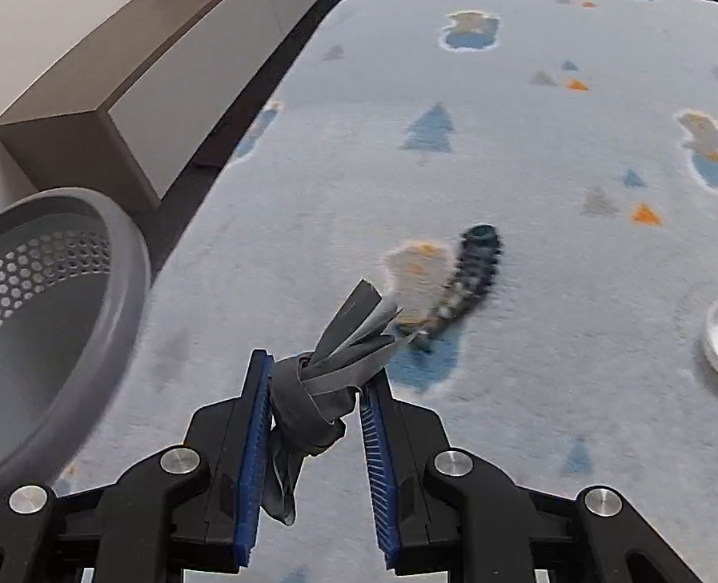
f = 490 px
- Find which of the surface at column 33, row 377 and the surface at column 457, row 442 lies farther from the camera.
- the surface at column 33, row 377
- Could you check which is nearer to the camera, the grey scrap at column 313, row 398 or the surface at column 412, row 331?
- the grey scrap at column 313, row 398
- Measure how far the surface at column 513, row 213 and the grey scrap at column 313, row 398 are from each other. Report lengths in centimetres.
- 19.8cm
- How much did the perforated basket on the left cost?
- Can't tell from the photo.
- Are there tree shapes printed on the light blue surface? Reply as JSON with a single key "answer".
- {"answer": "yes"}
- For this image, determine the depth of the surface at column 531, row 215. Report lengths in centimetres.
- 26.0cm
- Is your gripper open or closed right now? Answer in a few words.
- Partly open
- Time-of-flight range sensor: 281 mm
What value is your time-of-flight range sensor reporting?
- My time-of-flight range sensor reads 281 mm.
